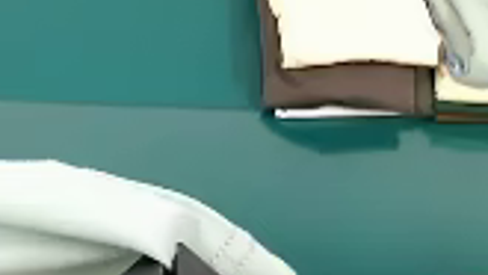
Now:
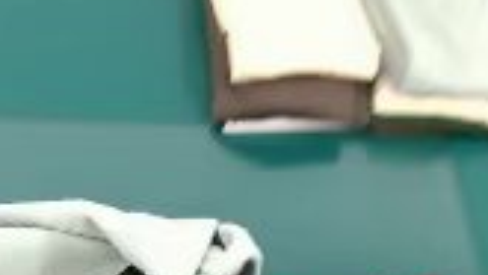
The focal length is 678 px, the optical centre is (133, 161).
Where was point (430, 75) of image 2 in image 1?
out of view
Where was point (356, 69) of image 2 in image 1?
[415, 56]
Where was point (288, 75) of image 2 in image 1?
[342, 63]
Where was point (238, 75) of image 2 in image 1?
[290, 61]
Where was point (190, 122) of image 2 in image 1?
[240, 110]
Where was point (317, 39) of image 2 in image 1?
[375, 25]
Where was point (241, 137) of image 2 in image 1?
[294, 123]
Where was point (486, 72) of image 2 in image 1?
out of view
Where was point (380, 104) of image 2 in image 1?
[442, 93]
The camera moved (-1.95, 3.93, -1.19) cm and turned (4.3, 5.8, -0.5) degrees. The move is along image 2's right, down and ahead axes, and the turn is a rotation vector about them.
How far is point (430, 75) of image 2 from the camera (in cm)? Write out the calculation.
Match in image 1: out of view, so can't triangulate
Depth by eye ≈ 57.7 cm
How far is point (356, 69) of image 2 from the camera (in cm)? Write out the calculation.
Match in image 1: (415, 56)
Lens distortion: small
With the camera's turn undone = (415, 56) rotated by (-4.3, -5.8, 0.5) degrees = (336, 112)
Shift in y = 112 - 69 = 43 px
Pixels from centre = 112 - 161 = -49 px
Depth = (focal length * move down - pixels from centre * move ahead) / shift = (678 * 3.93 - (-49) * (-1.19)) / 43 = (2664.54 - 58.31) / 43 = 2606.23 / 43 = 60.6 cm
